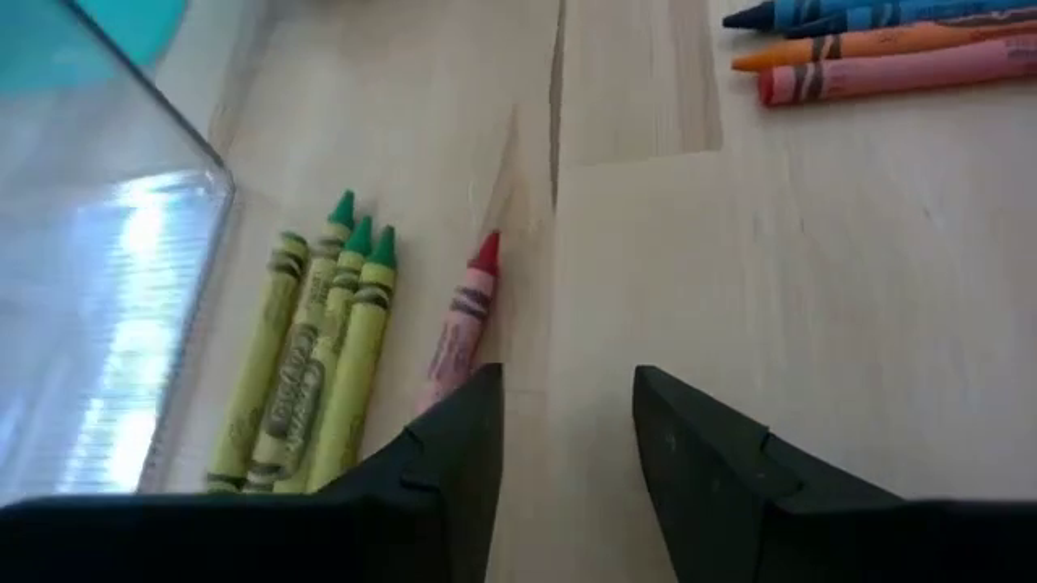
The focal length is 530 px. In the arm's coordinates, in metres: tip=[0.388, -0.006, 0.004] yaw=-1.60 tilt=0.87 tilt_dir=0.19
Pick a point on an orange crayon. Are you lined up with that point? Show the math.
Orange crayon: pixel (919, 38)
Where the gripper would land if it went straight down: (578, 400)
Error right in the picture ~ 0.090 m
Error up in the picture ~ 0.079 m
Picture right, in the arm's axes = (cos(yaw), sin(yaw)) = (cos(-1.60), sin(-1.60)) = (-0.029, -1.000)
Picture up, in the arm's axes = (-sin(yaw), cos(yaw)) = (1.000, -0.029)
Move = error right * picture right + error up * picture up = 0.090 * (-0.029, -1.000) + 0.079 * (1.000, -0.029) = (0.076, -0.092) m
Target = tip + move = (0.388, -0.006) + (0.076, -0.092) = (0.464, -0.098) m
Length of the move = sqrt(0.076**2 + (-0.092)**2) = 0.119 m
Lined up (within 0.02 m)? 0.119 >= 0.02, so no
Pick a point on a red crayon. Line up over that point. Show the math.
Red crayon: pixel (473, 297)
Where the gripper would land if it went straight down: (578, 400)
Error right in the picture ~ -0.024 m
Error up in the picture ~ 0.026 m
Picture right, in the arm's axes = (cos(yaw), sin(yaw)) = (cos(-1.60), sin(-1.60)) = (-0.029, -1.000)
Picture up, in the arm's axes = (-sin(yaw), cos(yaw)) = (1.000, -0.029)
Move = error right * picture right + error up * picture up = -0.024 * (-0.029, -1.000) + 0.026 * (1.000, -0.029) = (0.027, 0.023) m
Target = tip + move = (0.388, -0.006) + (0.027, 0.023) = (0.415, 0.017) m
Length of the move = sqrt(0.027**2 + 0.023**2) = 0.035 m
Lined up before moving (within 0.02 m)? 0.035 >= 0.02, so no
